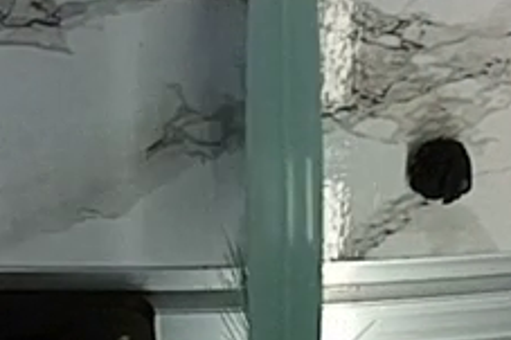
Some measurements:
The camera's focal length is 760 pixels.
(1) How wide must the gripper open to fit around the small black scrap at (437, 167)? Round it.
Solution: Approx. 2 cm
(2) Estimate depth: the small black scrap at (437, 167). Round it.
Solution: Approx. 24 cm
